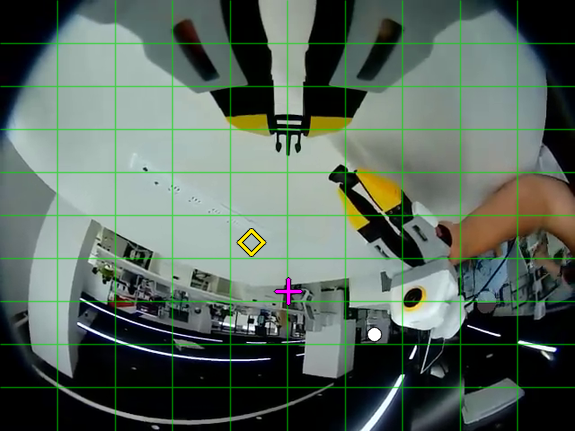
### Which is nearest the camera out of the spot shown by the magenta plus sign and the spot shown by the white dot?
spot shown by the magenta plus sign

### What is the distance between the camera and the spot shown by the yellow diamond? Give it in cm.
42.7

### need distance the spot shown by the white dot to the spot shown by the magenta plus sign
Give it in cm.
373.0

